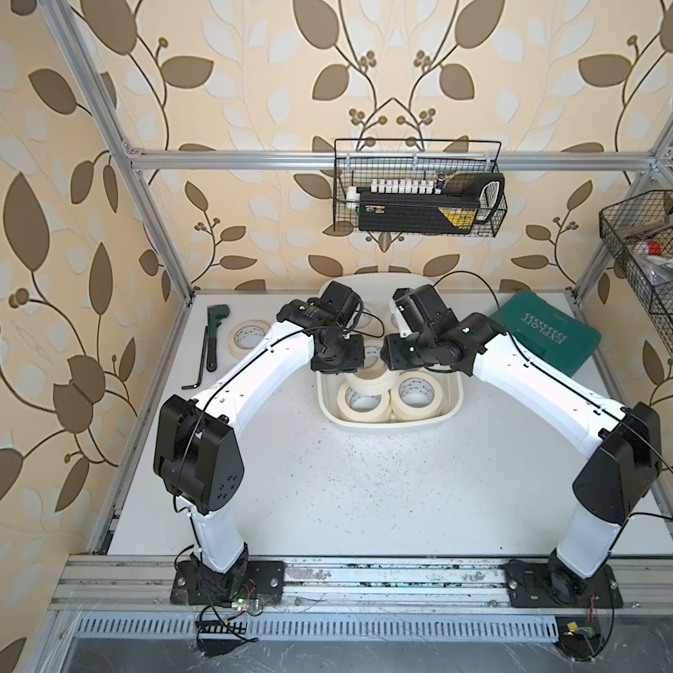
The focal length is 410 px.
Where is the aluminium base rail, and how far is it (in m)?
(106, 580), 0.769 m
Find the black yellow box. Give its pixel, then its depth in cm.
(459, 206), 85.5 cm
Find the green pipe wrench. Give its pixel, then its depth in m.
(216, 312), 1.168 m
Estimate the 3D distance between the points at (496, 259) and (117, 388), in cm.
103.0
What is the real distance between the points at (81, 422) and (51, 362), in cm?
16.5
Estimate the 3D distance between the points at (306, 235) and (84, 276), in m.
0.519
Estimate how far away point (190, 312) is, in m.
1.210
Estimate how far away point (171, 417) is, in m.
0.475
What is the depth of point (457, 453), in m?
0.919
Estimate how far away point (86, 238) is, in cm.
83.6
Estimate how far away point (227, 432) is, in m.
0.455
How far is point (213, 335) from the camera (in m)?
1.132
